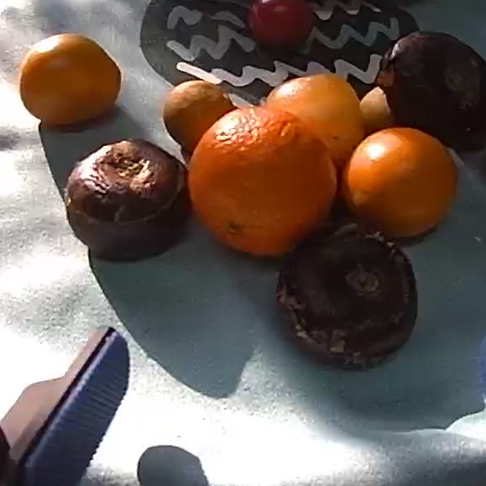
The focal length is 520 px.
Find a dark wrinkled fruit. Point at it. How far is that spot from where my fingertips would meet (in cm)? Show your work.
Where the fingertips would meet: pixel (302, 326), depth ≈ 13.1 cm
Dark wrinkled fruit: pixel (347, 295), depth ≈ 14.5 cm
Forward = object depth - fingertip depth = 14.5 - 13.1 = 1.4 cm
Right of the fingertips ≈ 1.3 cm
Down from the fingertips ≈ -0.5 cm
Total distance = √(forward² + right² + down²) = √(1.4² + 1.3² + (-0.5)²) = 2.0 cm
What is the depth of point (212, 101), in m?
0.187
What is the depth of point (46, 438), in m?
0.072
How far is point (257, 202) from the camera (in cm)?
14.7
